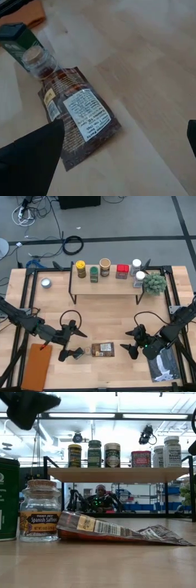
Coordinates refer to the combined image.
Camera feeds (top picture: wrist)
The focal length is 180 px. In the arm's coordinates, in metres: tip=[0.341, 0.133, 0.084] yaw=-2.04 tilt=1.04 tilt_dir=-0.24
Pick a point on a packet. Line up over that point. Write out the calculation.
Packet: at (76, 114)
Where the gripper would land: (152, 165)
Gap right in the picture ≈ -0.082 m
Gap up in the picture ≈ 0.067 m
Picture right, in the arm's axes = (cos(yaw), sin(yaw)) = (cos(-2.04), sin(-2.04)) = (-0.452, -0.892)
Picture up, in the arm's axes = (-sin(yaw), cos(yaw)) = (0.892, -0.452)
Move = gap right × picture right + gap up × picture up = -0.082 × (-0.452, -0.892) + 0.067 × (0.892, -0.452) = (0.097, 0.043) m
Goal = tip + move = (0.341, 0.133) + (0.097, 0.043) = (0.438, 0.176) m
Length of the move = √(0.097² + 0.043²) = 0.106 m
Lined up already (within 0.02 m)? 0.106 ≥ 0.02, so no
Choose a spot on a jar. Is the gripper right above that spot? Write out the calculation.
Jar: at (42, 63)
Where the gripper would land: (152, 165)
Gap right in the picture ≈ -0.119 m
Gap up in the picture ≈ 0.131 m
Picture right, in the arm's axes = (cos(yaw), sin(yaw)) = (cos(-2.04), sin(-2.04)) = (-0.452, -0.892)
Picture up, in the arm's axes = (-sin(yaw), cos(yaw)) = (0.892, -0.452)
Move = gap right × picture right + gap up × picture up = -0.119 × (-0.452, -0.892) + 0.131 × (0.892, -0.452) = (0.171, 0.047) m
Goal = tip + move = (0.341, 0.133) + (0.171, 0.047) = (0.512, 0.180) m
Length of the move = √(0.171² + 0.047²) = 0.177 m
Lined up (within 0.02 m)? 0.177 ≥ 0.02, so no
